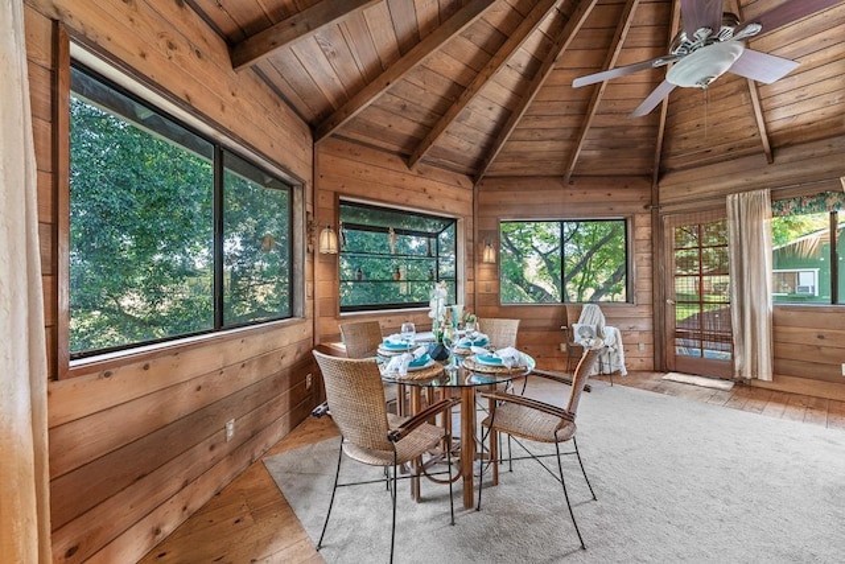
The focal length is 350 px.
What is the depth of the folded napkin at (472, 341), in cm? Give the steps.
Endpoints: (455, 342), (489, 341)
True size: about 24.5 cm
Apparent size = sqrt((489 - 455)^2 + (342 - 341)^2) = 34 px
Distance from the camera = focal length * true size / apparent size = 350 * 24.5 / 34 = 252.2 cm
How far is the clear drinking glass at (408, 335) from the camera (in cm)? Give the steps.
Endpoints: (407, 321), (407, 349)
True size: about 21.4 cm
Apparent size = 349 - 321 = 28 px
Distance from the camera = focal length * true size / apparent size = 350 * 21.4 / 28 = 267.5 cm
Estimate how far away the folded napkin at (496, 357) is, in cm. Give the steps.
Endpoints: (473, 359), (524, 356)
True size: about 30.1 cm
Apparent size = sqrt((524 - 473)^2 + (359 - 356)^2) = 51 px
Distance from the camera = focal length * true size / apparent size = 350 * 30.1 / 51 = 206.6 cm
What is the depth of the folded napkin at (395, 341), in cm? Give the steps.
Endpoints: (380, 344), (411, 344)
True size: about 21.9 cm
Apparent size = 411 - 380 = 31 px
Distance from the camera = focal length * true size / apparent size = 350 * 21.9 / 31 = 247.3 cm
